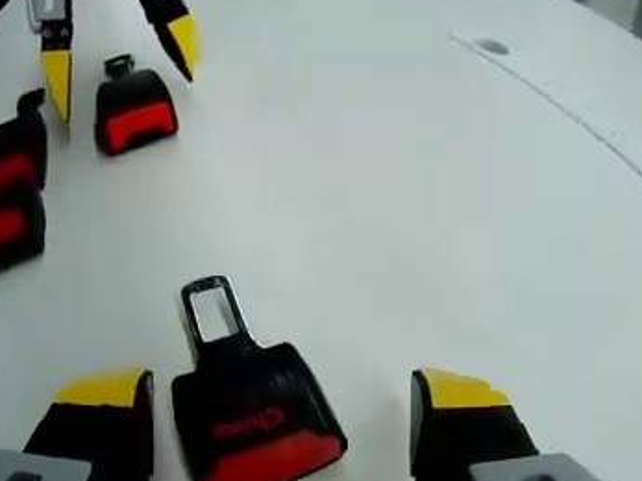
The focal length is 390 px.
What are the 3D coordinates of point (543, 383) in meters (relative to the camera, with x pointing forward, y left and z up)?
(0.151, -0.104, -0.067)

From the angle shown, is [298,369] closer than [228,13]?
Yes

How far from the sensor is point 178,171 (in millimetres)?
224

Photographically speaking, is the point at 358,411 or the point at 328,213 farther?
the point at 328,213

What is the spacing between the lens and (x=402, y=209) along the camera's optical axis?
215mm

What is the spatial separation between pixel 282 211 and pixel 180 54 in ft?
0.525

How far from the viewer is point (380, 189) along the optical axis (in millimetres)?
224

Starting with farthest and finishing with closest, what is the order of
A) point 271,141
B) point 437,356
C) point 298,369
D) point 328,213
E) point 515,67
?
1. point 515,67
2. point 271,141
3. point 328,213
4. point 437,356
5. point 298,369

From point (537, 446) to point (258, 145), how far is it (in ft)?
0.762

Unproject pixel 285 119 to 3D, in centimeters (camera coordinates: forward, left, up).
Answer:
(26.5, 2.4, 8.5)

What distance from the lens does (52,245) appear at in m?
0.180

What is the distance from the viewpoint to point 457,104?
297 millimetres

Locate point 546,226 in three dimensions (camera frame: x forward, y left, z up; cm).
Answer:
(21.4, -14.1, 0.5)

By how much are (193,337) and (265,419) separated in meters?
0.056

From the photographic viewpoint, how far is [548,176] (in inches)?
9.67

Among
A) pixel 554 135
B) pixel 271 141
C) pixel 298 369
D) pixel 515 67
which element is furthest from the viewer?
pixel 515 67

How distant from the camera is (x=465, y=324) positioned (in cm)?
17.1

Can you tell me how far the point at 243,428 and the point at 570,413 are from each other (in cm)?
14.5

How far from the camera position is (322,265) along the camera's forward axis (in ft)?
0.617

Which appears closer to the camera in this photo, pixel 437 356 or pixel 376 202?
pixel 437 356

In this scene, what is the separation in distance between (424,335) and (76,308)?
162 mm

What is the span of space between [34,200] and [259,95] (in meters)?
0.185

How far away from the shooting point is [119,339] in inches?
5.99
